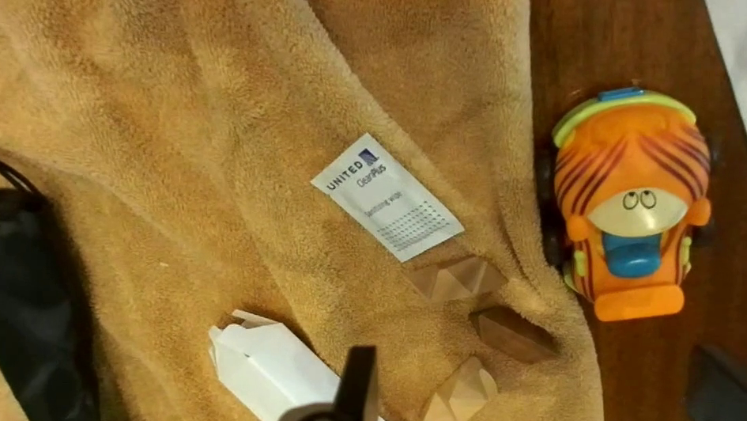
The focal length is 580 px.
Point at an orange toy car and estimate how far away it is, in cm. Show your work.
Location: (628, 172)
Endpoints: (616, 90), (638, 317)
Apparent size = √((638 − 616)² + (317 − 90)²) = 228 px
Real size ≈ 12.4 cm
Distance = focal length × real size / apparent size = 580 × 12.4 / 228 = 31.5 cm
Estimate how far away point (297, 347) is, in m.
0.391
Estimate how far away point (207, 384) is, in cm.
45.2
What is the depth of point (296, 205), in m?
0.360
